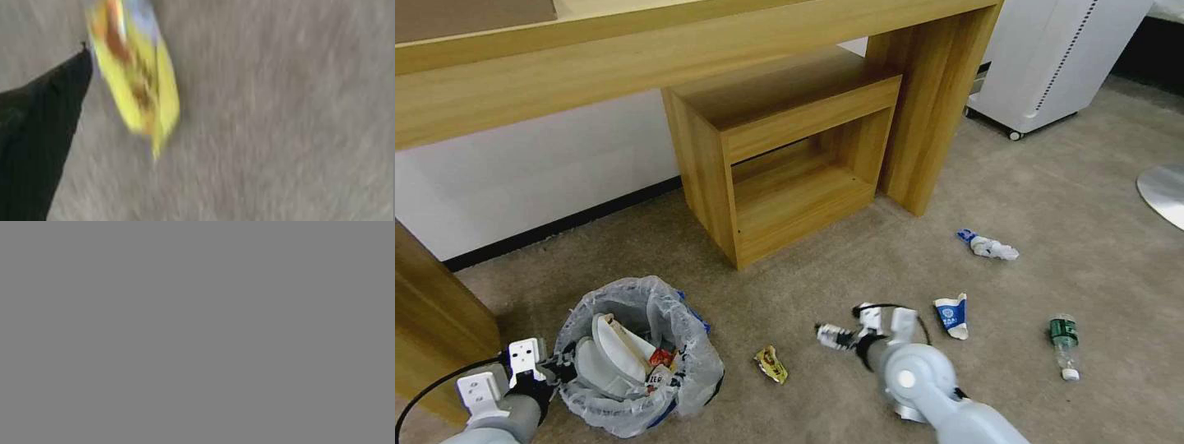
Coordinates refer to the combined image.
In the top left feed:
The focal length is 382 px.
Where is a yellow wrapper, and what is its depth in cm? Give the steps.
Pixel: (135, 66)
Edge pixels: (102, 77), (169, 52)
Size in pixels = √((169 − 102)² + (77 − 52)²) = 72 px
Physical size ≈ 4.9 cm
Distance = focal length × physical size ÷ size in pixels = 382 × 4.9 ÷ 72 = 26.0 cm
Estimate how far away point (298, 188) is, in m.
0.240
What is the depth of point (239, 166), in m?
0.253
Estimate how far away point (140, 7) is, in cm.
27.5
